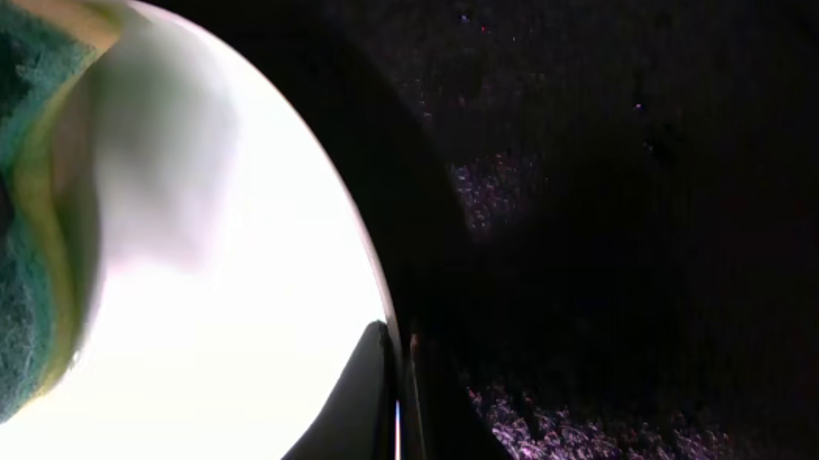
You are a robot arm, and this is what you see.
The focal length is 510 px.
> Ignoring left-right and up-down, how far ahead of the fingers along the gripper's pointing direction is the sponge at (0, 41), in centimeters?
2.2
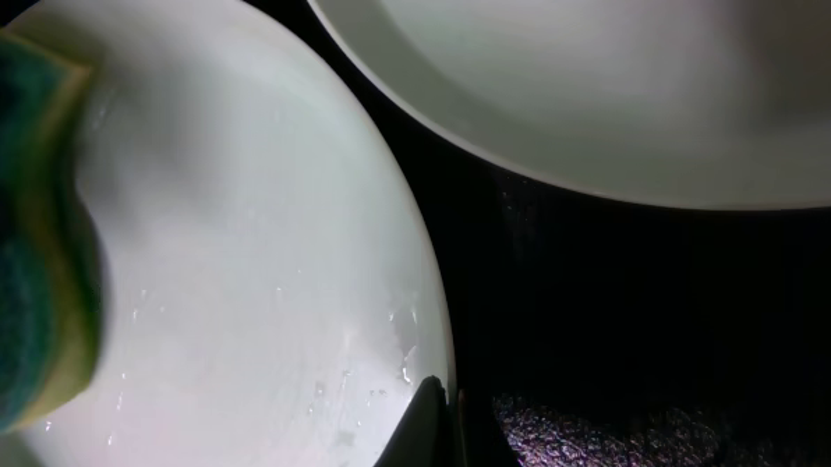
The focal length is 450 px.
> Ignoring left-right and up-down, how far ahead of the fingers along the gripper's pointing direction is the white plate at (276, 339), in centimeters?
3.1
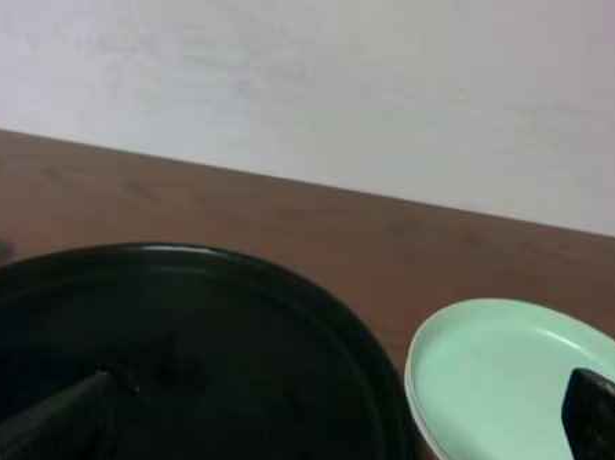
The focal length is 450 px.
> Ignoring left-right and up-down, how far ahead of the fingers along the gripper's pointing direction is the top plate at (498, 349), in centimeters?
20.7
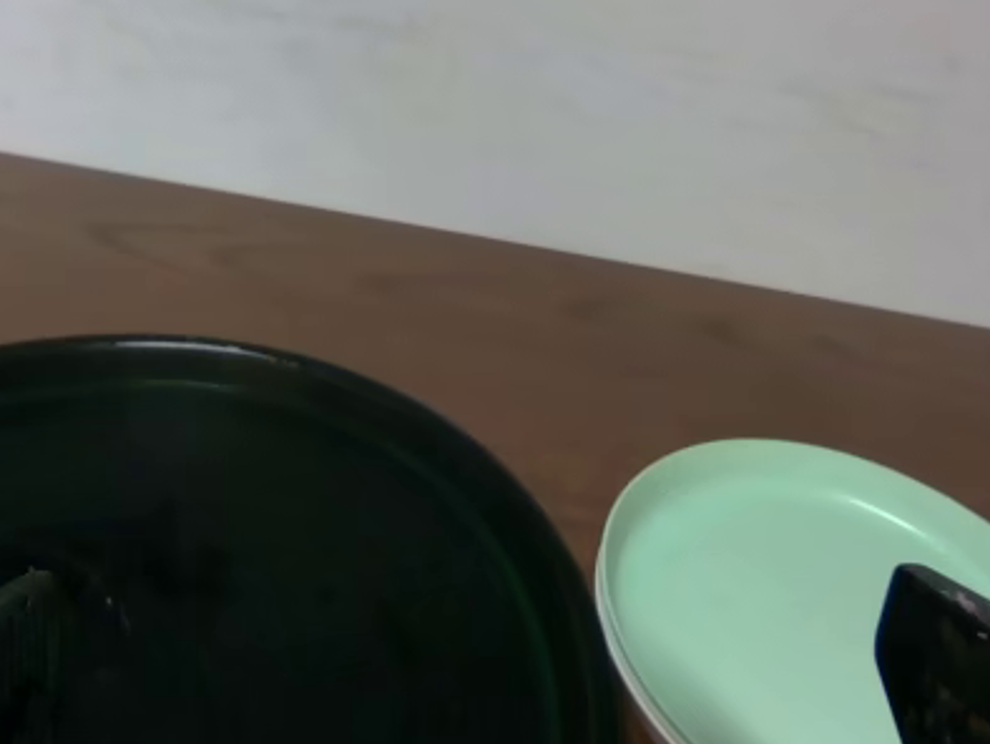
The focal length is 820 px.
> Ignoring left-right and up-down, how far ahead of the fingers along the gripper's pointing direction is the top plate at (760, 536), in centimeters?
20.3
